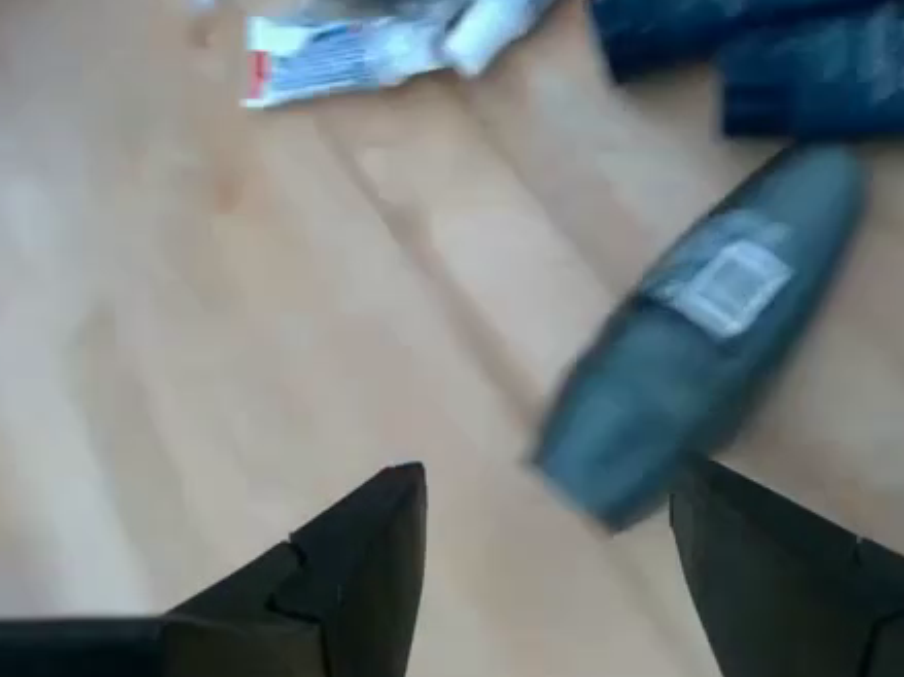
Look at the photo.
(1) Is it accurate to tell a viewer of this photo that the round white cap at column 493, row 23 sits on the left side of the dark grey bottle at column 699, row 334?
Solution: Yes.
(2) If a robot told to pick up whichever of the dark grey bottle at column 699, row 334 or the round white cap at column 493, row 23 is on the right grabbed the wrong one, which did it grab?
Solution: The round white cap.
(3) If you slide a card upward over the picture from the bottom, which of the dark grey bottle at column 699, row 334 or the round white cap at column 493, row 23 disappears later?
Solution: The round white cap.
